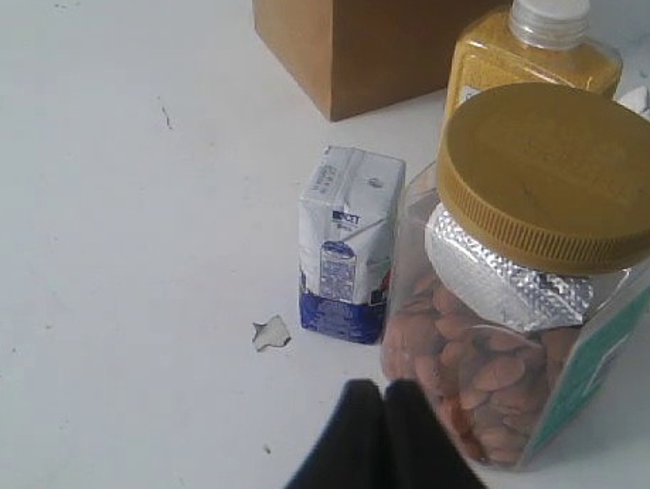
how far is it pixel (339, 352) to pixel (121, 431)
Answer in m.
0.115 meters
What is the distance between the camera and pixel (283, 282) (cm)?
41.2 centimeters
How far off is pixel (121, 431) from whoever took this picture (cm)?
34.5 centimeters
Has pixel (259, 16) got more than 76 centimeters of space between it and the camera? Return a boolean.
false
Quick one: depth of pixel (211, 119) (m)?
0.519 meters
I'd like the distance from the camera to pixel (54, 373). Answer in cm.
36.7 centimeters
